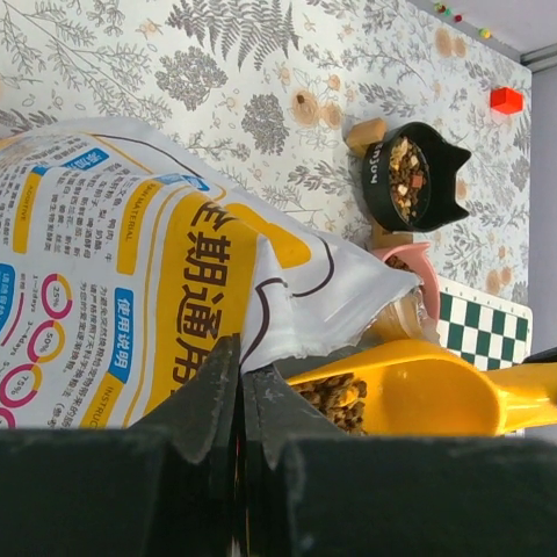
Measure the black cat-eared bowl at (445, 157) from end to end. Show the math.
True size ≈ 12.4 cm
Opposite edges: (413, 231), (417, 123)
Size in the image = √((417 − 413)² + (231 − 123)²) = 108 px
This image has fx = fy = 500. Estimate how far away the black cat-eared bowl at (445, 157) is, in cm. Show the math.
Depth = focal length × true size ÷ size in the image = 500 × 12.4 ÷ 108 = 57.4 cm
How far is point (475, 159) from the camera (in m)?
0.731
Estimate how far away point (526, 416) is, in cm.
21.2
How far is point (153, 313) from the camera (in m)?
0.173
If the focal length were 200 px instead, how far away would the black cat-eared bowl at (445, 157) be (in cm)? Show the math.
Depth = focal length × true size ÷ size in the image = 200 × 12.4 ÷ 108 = 23.0 cm
